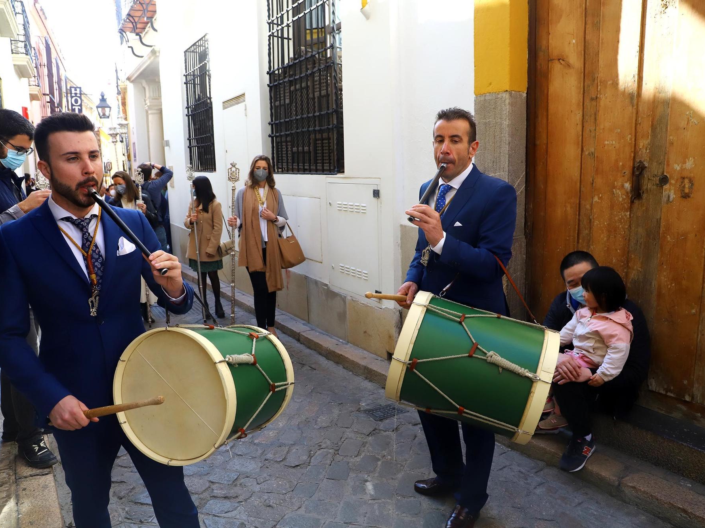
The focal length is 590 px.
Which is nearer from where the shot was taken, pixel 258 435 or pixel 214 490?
pixel 214 490

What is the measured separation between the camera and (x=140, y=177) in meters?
8.56

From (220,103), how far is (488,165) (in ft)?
19.1

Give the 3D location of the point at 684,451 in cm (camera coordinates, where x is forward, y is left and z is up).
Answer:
(291, -162, -92)

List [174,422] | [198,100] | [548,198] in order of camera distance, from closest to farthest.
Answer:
1. [174,422]
2. [548,198]
3. [198,100]

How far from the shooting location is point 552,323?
3.49m

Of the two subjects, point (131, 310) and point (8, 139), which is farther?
point (8, 139)

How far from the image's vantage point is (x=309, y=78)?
6.22 meters

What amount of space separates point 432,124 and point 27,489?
3.39 metres

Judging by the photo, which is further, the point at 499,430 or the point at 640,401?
the point at 640,401

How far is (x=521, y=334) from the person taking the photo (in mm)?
2319

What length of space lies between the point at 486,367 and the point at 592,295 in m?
1.13

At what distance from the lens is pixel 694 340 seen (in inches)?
122

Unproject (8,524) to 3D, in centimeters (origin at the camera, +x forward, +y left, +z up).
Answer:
(274, 161, -122)

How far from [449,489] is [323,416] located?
1333 millimetres

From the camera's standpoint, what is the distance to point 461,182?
2693 mm

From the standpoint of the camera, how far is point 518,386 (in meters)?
2.21

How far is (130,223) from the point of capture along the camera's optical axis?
7.09ft

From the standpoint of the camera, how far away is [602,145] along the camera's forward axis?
3.42 meters

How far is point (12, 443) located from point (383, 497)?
2.25 metres

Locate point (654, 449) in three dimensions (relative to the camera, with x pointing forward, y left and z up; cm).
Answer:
(305, -154, -95)

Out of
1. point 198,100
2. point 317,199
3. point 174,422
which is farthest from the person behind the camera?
point 198,100

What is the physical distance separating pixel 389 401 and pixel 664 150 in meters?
2.44
